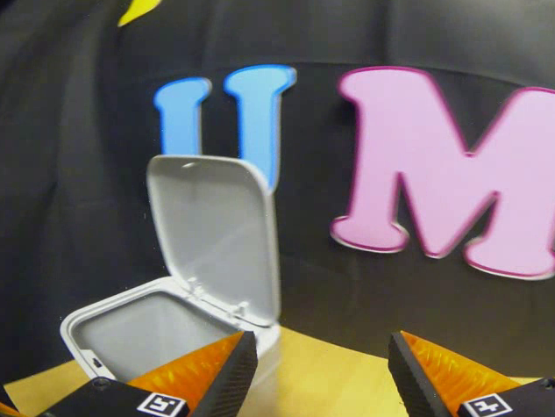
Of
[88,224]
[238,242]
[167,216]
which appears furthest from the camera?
[88,224]

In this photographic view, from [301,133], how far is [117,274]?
631 mm

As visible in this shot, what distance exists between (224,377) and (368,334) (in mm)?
523

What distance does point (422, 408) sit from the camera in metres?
0.068

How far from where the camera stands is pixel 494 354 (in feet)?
1.186

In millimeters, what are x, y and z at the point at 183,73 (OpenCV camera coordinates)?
(-209, -325, 515)

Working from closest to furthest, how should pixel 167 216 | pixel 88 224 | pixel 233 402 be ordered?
pixel 233 402, pixel 167 216, pixel 88 224

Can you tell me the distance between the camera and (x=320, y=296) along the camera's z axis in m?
0.535

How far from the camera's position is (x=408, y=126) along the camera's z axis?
1.173ft

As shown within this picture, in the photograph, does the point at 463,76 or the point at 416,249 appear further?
the point at 416,249

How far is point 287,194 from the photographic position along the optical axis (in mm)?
499

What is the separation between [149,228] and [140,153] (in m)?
0.204

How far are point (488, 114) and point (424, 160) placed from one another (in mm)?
129

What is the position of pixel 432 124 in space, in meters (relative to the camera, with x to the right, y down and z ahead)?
(0.214, -0.140, 0.338)

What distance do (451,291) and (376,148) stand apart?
29.6 centimetres

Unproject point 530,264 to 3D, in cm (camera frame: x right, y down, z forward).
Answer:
(39.0, 9.5, 29.9)

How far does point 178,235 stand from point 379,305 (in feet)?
1.237

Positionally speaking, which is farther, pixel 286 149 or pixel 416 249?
pixel 286 149

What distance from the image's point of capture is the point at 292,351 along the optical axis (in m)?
0.641

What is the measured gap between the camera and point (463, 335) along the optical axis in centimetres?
39.3

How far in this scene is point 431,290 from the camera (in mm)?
403

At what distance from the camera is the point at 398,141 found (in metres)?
0.371

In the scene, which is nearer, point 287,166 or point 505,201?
point 505,201
